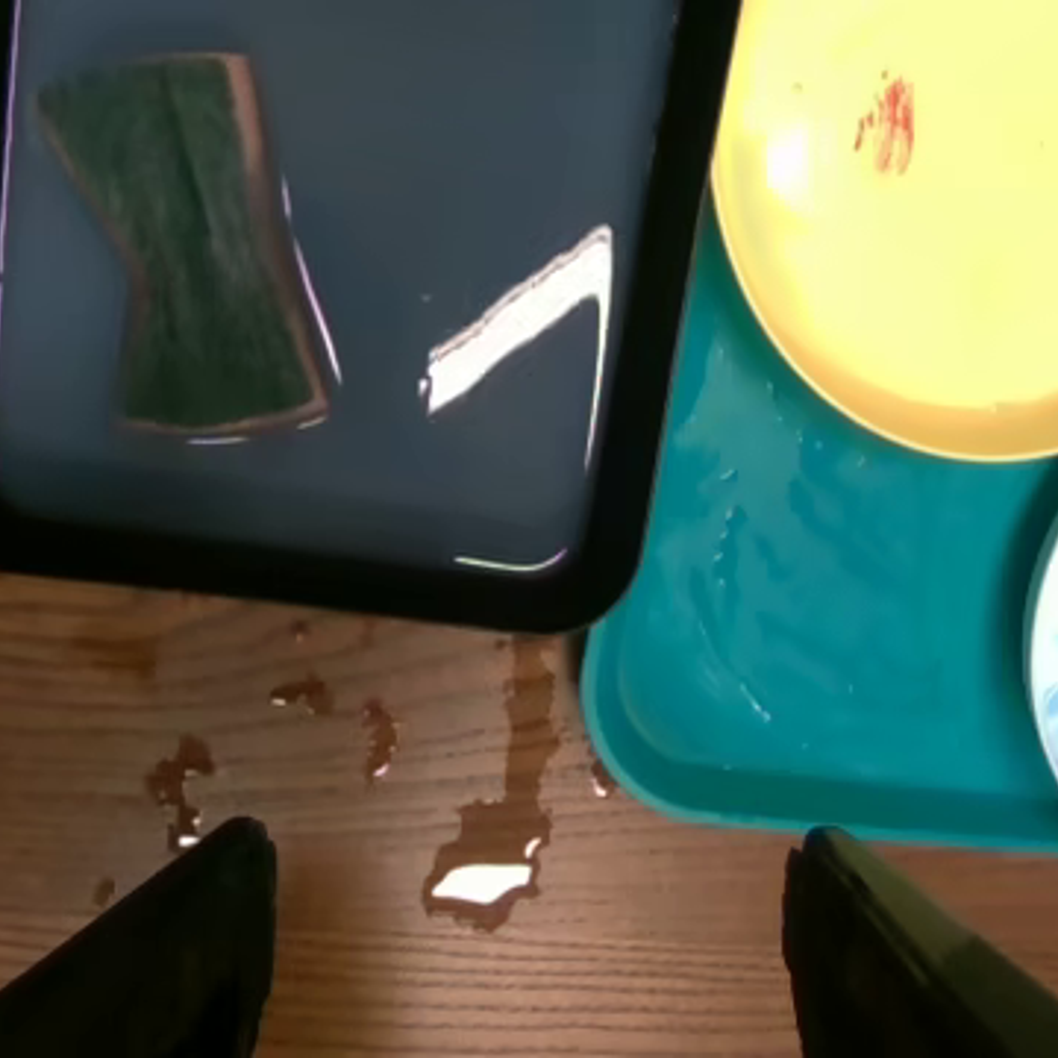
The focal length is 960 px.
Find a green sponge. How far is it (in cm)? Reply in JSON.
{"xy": [195, 251], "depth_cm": 23.6}
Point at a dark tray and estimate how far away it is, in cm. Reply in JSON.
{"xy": [471, 177], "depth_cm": 26.5}
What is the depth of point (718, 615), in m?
0.303
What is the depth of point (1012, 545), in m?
0.313
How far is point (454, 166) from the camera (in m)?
0.263
